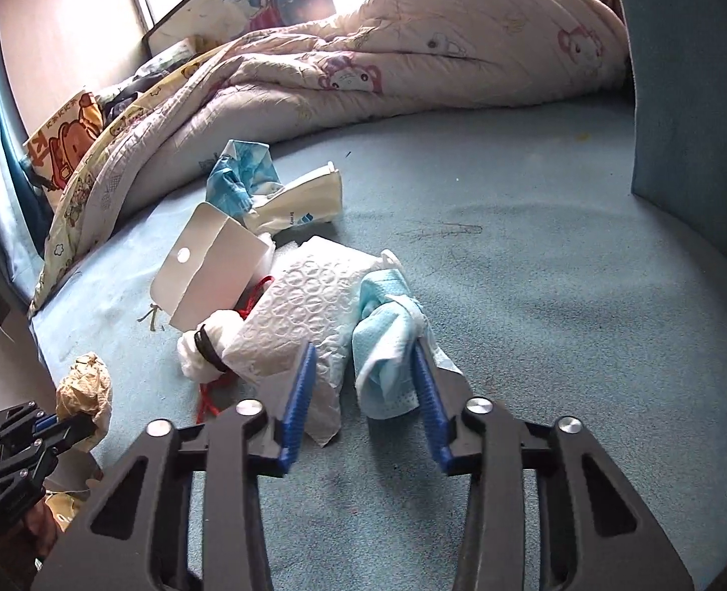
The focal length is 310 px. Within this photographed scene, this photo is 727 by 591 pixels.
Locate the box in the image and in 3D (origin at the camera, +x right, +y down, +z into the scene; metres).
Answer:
[210, 272], at (-0.097, -0.014, 0.181)

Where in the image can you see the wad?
(85,390)

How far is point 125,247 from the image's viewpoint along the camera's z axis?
404mm

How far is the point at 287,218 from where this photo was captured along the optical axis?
0.764 ft

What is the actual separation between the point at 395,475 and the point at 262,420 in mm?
68

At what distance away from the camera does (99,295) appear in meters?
0.319

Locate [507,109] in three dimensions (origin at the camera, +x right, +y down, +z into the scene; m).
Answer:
(0.206, -0.259, 0.345)

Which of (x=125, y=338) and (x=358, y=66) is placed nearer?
(x=125, y=338)

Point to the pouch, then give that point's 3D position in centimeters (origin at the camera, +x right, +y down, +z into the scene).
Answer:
(306,304), at (-2.6, 0.4, 14.1)

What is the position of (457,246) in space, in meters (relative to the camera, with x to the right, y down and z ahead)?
(0.061, -0.032, 0.195)

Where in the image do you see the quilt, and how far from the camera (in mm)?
(361, 68), 362 mm

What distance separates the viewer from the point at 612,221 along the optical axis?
166 millimetres

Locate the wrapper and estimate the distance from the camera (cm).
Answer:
(238, 179), 21.7 cm

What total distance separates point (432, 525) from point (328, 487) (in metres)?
0.048

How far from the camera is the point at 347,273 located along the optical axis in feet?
0.479

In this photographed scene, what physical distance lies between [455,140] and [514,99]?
5.57 inches

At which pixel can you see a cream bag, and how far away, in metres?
(306, 204), 0.233 metres

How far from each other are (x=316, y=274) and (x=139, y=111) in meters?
0.653

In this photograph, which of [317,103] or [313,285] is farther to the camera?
[317,103]

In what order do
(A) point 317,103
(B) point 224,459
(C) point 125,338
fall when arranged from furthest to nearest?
(A) point 317,103 > (C) point 125,338 > (B) point 224,459

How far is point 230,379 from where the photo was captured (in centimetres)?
17.1

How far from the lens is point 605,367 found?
112mm

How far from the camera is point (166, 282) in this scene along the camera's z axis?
18.2cm
